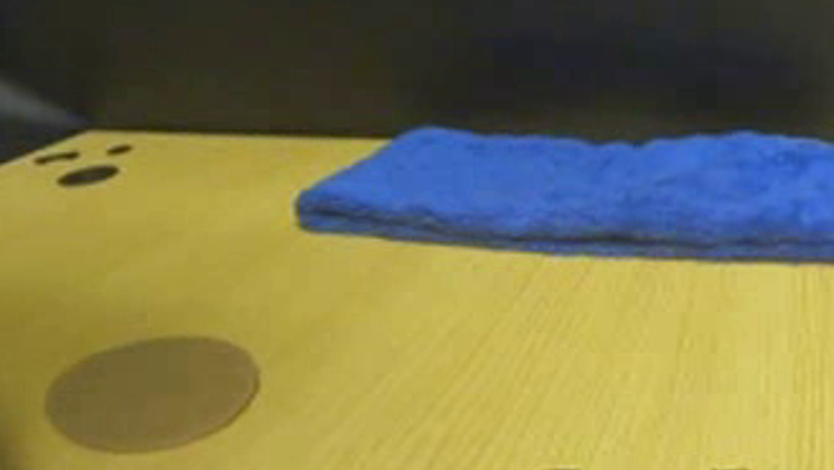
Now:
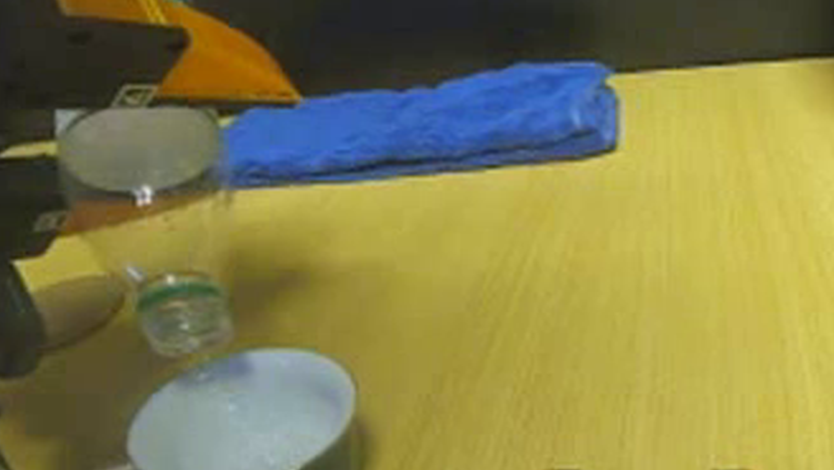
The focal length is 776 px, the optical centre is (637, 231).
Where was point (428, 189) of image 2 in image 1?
[677, 284]
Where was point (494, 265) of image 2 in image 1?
[815, 416]
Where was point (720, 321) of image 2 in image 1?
out of view
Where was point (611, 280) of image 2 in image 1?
out of view
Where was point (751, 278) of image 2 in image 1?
out of view
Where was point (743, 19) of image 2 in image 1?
out of view
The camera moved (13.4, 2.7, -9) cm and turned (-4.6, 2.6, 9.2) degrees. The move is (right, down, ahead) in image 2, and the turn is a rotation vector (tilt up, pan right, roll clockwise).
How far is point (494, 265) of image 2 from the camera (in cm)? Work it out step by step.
In image 1: (815, 416)
Lens distortion: too large to triangulate
Depth by eye ~ 37.5 cm
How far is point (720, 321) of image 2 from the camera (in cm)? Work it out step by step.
In image 1: out of view, so can't triangulate
Depth by eye ~ 31.1 cm
